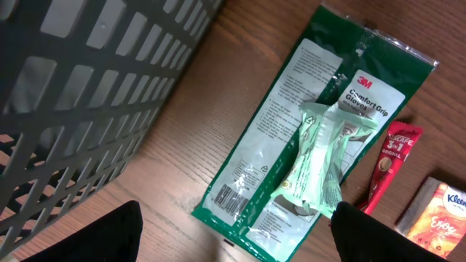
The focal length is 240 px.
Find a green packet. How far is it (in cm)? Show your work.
Position in the image: (309, 188)
Opposite edges: (295, 206), (341, 110)
Apparent size = √((341 - 295)² + (206 - 110)²) = 106 px
Physical size ≈ 11.7 cm
Distance from the camera = focal length · physical size / apparent size = 240 · 11.7 / 106 = 26.5 cm
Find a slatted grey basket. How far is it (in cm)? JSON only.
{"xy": [96, 53], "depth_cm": 11.5}
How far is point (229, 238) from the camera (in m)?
0.30
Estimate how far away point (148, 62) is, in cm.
17.1
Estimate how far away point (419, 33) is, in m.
0.26
